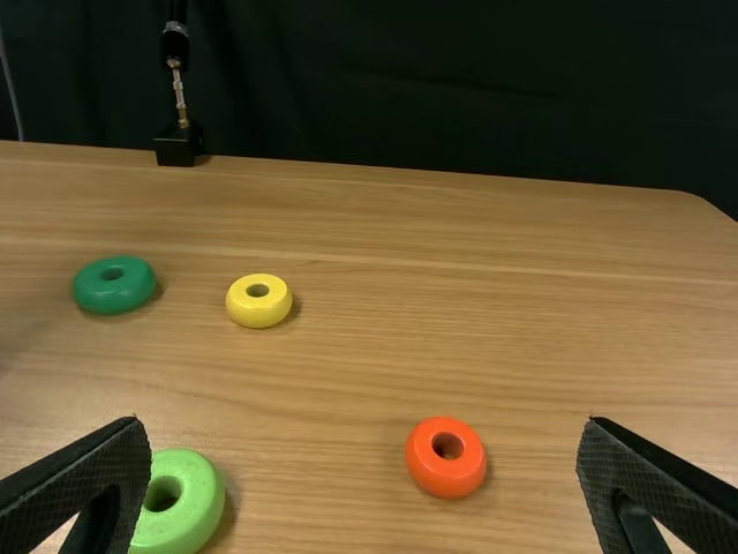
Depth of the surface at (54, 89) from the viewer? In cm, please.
Approx. 66.8cm.

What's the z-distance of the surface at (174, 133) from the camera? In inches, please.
Approx. 22.2in.

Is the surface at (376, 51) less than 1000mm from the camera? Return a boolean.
True

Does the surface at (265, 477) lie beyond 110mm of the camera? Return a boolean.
True

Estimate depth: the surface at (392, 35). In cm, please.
Approx. 60.5cm.

